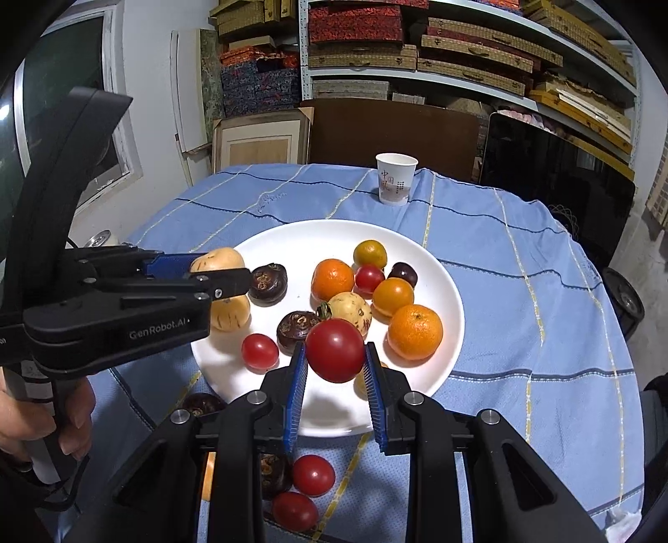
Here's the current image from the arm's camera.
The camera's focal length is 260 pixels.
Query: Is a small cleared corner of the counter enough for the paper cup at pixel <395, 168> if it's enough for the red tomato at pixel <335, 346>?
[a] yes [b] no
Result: b
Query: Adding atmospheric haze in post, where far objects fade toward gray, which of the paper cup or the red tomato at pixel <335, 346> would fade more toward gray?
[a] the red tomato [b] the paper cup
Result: b
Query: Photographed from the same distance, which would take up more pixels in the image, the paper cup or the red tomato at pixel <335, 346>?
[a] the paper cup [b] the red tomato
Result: a
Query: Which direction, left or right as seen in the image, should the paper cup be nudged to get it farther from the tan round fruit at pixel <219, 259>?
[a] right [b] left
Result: a
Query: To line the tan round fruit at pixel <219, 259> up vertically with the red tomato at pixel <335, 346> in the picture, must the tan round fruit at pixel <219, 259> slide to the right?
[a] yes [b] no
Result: a
